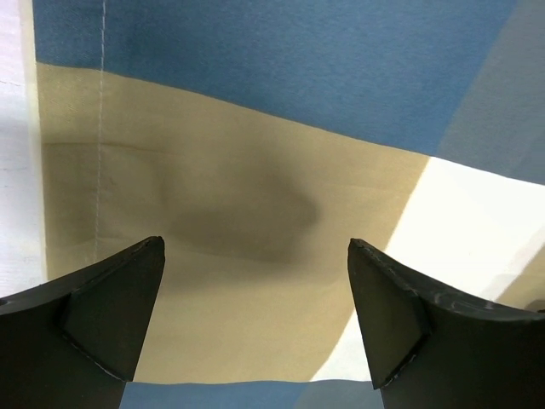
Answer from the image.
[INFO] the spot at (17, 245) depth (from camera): 0.150 metres.
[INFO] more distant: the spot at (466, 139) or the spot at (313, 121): The spot at (466, 139).
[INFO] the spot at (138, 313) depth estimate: 0.121 metres.
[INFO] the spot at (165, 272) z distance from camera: 0.175 metres.
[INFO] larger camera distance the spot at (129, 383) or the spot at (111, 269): The spot at (129, 383).
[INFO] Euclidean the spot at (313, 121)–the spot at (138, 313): 0.105 metres.
